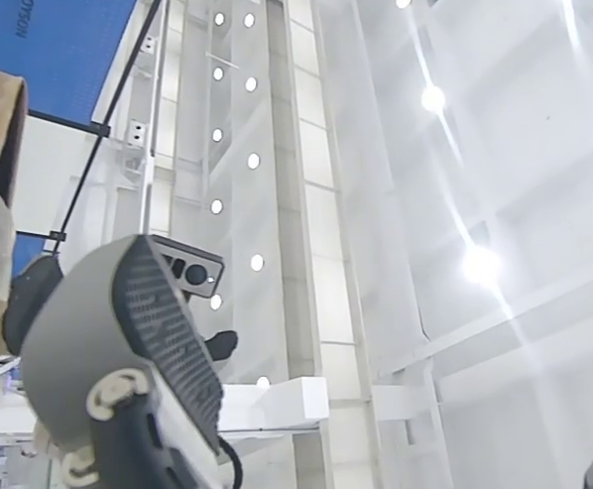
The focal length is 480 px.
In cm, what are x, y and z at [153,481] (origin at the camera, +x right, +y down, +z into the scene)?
(-2.2, 3.7, 7.9)

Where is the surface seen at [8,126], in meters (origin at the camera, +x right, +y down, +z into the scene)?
(-0.165, -0.068, 0.306)

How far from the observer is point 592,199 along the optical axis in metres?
3.624

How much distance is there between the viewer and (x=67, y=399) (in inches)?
3.63

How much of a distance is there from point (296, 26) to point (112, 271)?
719.3 centimetres

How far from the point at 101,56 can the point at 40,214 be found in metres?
1.491

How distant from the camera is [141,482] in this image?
79mm

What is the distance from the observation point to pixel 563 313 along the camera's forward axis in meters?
3.740

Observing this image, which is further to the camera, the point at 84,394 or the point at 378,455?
the point at 378,455

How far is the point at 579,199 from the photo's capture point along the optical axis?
3709 millimetres

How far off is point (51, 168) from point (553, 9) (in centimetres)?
425.7

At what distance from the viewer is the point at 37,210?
12.098 feet

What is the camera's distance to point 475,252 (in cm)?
455.2

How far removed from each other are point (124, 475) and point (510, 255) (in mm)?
4638

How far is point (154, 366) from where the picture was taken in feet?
0.313

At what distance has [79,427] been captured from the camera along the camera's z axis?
0.091m

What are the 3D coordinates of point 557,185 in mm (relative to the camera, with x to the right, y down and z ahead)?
(2319, -533, 3896)

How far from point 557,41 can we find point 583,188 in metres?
1.404
